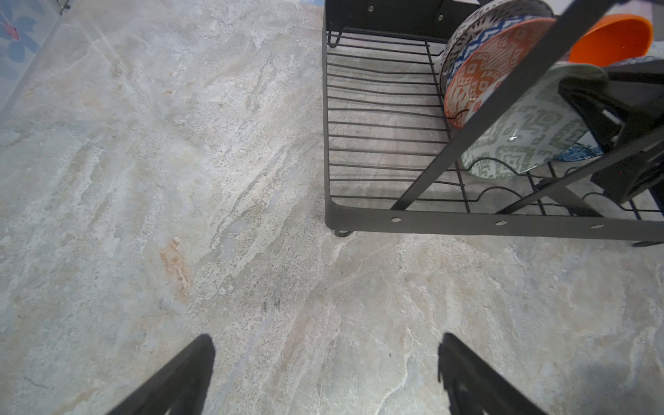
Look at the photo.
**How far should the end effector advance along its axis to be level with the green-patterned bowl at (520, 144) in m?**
0.200 m

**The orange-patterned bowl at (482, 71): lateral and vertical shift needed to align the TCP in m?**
right by 0.159 m and up by 0.100 m

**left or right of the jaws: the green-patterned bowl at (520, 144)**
right

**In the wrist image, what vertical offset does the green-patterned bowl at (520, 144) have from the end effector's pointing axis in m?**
up by 0.034 m

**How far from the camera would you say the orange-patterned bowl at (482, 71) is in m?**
0.238 m

